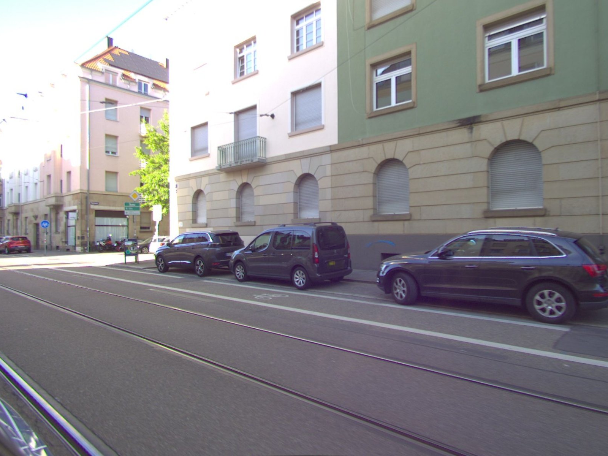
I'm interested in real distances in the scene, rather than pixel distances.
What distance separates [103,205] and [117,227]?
2.34 meters

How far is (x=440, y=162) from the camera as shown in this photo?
39.0ft

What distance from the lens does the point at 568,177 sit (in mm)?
9689

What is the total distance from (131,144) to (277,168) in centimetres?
2518

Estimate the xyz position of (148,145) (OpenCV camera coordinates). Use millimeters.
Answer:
(-13094, -6793, 32198)

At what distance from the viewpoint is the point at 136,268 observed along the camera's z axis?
17.6 meters

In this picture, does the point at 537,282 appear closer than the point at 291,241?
Yes

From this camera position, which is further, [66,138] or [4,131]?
[4,131]

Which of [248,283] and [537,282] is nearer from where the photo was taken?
[537,282]

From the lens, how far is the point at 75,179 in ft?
110

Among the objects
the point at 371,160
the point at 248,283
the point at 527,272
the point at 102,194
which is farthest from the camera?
the point at 102,194

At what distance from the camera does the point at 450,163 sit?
11.7 m

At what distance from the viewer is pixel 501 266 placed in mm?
7047

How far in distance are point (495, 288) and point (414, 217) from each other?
561 cm

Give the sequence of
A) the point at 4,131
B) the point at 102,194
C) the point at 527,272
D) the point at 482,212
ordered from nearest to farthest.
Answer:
the point at 527,272
the point at 482,212
the point at 102,194
the point at 4,131

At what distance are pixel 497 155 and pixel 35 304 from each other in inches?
484

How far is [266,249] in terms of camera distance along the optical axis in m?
11.6

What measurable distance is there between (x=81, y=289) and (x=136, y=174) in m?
28.7

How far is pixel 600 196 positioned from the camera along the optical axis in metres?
9.25

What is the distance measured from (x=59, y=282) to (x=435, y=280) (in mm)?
11175

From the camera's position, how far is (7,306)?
790 cm

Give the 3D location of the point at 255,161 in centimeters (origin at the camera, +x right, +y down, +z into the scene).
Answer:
(-217, -291, 1702)

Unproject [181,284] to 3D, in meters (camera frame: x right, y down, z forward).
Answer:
(-3.70, 1.66, 11.55)
